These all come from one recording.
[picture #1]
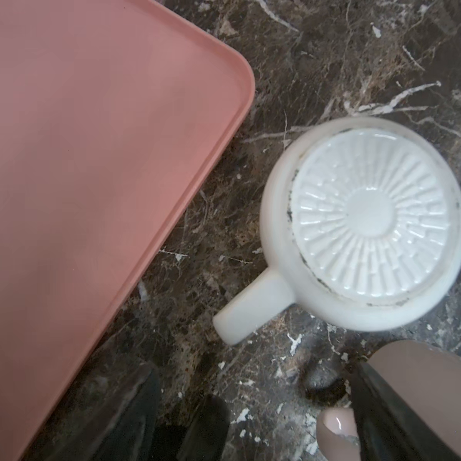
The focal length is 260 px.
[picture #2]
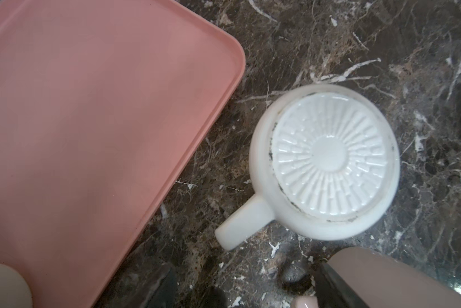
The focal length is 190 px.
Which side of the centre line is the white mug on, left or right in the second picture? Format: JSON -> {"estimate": "right"}
